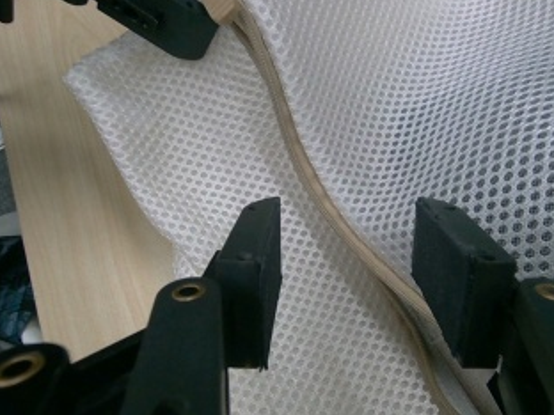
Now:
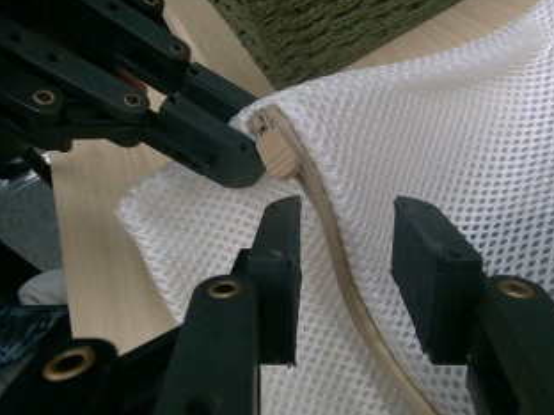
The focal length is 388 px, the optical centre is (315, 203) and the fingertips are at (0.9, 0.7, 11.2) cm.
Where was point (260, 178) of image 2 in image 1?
[208, 46]
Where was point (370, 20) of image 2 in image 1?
out of view
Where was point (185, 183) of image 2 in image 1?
[134, 56]
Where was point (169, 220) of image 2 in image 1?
[120, 90]
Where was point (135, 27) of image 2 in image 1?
out of view
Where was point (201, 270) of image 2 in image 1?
[153, 140]
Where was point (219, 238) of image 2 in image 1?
[170, 110]
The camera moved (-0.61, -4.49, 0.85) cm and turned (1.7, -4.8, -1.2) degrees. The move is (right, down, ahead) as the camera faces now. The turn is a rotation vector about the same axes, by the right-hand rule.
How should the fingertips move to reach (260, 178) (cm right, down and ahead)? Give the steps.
Match in image 1: (208, 46)
Lens distortion: small
With the camera's turn undone = (208, 46) rotated by (-1.7, 4.8, 1.2) degrees = (246, 60)
Shift in y = 60 - 178 = -118 px
Pixels from centre = 60 - 203 = -143 px
Depth = (focal length * move down - pixels from centre * move ahead) / shift = (388 * (-4.49) - (-143) * 0.85) / (-118) = (-1742.12 - (-121.55)) / (-118) = -1620.57 / (-118) = 13.7 cm
Right of the camera = (x - centre x) * depth / focal length = (260 - 315) * 13.7 / 388 = -1.9 cm
Down from the camera = (y - centre y) * depth / focal length = (178 - 203) * 13.7 / 388 = -0.9 cm
From the fingertips = (right, down, depth) - fingertips = (-1.9, -0.9, 13.7) - (0.9, 0.7, 11.2) = (-2.8, -1.6, 2.5) cm
If I closed now, would that point be between the fingertips? no
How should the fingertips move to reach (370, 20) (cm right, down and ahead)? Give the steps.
Match in image 1: out of view, so can't triangulate
Depth by eye ~ 25.0 cm
Right of the camera = (x - centre x) * depth / focal length = (370 - 315) * 25.0 / 388 = 3.5 cm
Down from the camera = (y - centre y) * depth / focal length = (20 - 203) * 25.0 / 388 = -11.8 cm
From the fingertips = (right, down, depth) - fingertips = (3.5, -11.8, 25.0) - (0.9, 0.7, 11.2) = (2.6, -12.5, 13.8) cm
If I closed now, would that point be between the fingertips? no
